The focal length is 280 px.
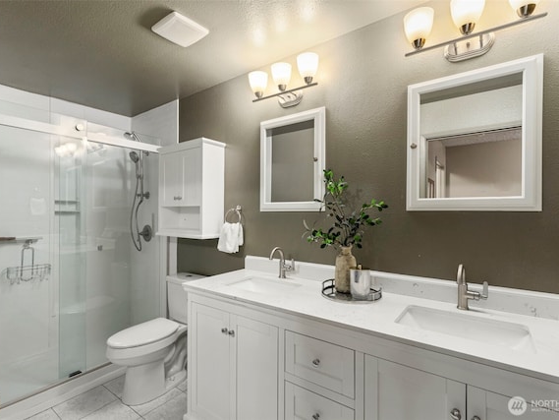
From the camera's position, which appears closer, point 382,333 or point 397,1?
point 382,333

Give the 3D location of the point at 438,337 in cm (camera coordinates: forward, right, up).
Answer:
(96, 55, -44)

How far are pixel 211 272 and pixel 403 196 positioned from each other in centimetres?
161

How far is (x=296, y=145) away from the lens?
1.88m

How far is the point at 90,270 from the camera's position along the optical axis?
2.42 meters

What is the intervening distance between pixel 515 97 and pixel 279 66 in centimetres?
125

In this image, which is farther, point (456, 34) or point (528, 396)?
point (456, 34)

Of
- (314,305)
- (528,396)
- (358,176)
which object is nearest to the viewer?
(528,396)

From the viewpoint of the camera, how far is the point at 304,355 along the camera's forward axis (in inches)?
47.0

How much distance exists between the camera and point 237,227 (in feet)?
6.89

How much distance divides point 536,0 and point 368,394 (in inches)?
65.2

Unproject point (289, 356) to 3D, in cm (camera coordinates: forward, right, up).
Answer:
(124, 4, -64)

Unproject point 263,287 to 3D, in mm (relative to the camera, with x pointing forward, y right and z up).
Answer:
(1837, -100, -501)

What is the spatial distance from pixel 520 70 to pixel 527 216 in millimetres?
619

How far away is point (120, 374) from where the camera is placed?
2301 mm

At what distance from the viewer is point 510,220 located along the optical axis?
1.21m

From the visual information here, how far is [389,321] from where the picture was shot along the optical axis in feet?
3.64

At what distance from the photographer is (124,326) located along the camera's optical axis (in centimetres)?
256

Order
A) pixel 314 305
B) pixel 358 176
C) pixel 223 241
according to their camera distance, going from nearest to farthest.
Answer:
pixel 314 305
pixel 358 176
pixel 223 241

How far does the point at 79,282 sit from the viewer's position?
2339 millimetres

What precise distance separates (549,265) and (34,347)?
327cm

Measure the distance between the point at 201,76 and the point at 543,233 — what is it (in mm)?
2249

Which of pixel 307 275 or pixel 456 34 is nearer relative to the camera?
pixel 456 34
